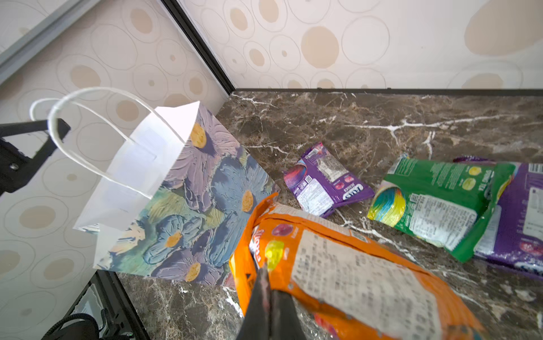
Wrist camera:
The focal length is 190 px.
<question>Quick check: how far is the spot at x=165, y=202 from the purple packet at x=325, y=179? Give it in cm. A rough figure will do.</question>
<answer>28 cm</answer>
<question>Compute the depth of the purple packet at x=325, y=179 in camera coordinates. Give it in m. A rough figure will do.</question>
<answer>0.38 m</answer>
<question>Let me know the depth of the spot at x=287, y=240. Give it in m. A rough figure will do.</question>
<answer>0.09 m</answer>
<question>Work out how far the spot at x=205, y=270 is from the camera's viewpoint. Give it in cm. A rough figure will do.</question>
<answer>29 cm</answer>
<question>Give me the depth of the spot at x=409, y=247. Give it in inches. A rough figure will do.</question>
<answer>12 in</answer>
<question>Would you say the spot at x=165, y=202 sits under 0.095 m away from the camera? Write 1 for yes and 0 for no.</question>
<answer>0</answer>
